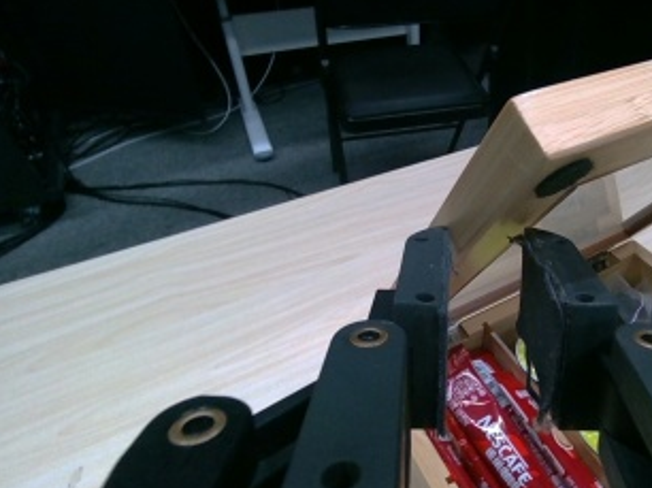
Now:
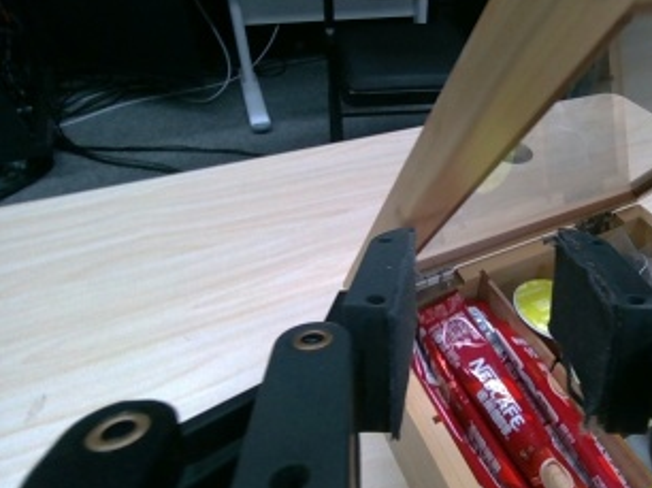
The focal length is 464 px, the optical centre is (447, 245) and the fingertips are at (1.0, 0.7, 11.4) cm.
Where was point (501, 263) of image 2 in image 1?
[502, 313]
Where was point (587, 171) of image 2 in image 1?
[580, 215]
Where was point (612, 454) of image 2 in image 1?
out of view
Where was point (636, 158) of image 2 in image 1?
[627, 200]
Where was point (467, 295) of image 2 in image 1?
[472, 347]
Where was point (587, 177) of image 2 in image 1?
[580, 221]
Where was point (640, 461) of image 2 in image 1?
out of view
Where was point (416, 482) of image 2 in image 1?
out of view
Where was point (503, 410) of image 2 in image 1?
[511, 467]
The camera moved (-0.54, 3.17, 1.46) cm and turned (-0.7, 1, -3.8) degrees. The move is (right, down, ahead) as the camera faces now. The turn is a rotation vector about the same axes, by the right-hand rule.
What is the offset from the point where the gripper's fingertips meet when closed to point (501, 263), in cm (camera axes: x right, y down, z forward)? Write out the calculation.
Match in image 1: (502, 313)
Lens distortion: small
Without the rotation = (502, 313) rotated by (0.7, -1, 3.8) degrees = (489, 310)
Parallax in y = 310 - 263 = 47 px
Pixels from centre = 310 - 245 = 65 px
Depth = (focal length * move down - pixels from centre * move ahead) / parallax = (464 * 3.17 - 65 * 1.46) / 47 = (1470.88 - 94.9) / 47 = 1375.98 / 47 = 29.3 cm
Right of the camera = (x - centre x) * depth / focal length = (501 - 447) * 29.3 / 464 = 3.4 cm
Down from the camera = (y - centre y) * depth / focal length = (263 - 245) * 29.3 / 464 = 1.1 cm
Offset = (right, down, depth) - fingertips = (3.4, 1.1, 29.3) - (1.0, 0.7, 11.4) = (2.4, 0.4, 17.9) cm
If I closed now, would that point be between the fingertips? no
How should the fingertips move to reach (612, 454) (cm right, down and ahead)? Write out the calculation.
Match in image 1: out of view, so can't triangulate
Depth ≈ 21.0 cm
Right of the camera = (x - centre x) * depth / focal length = (612 - 447) * 21.0 / 464 = 7.5 cm
Down from the camera = (y - centre y) * depth / focal length = (454 - 245) * 21.0 / 464 = 9.5 cm
Offset = (right, down, depth) - fingertips = (7.5, 9.5, 21.0) - (1.0, 0.7, 11.4) = (6.5, 8.8, 9.6) cm
If I closed now, would that point be between the fingertips? no
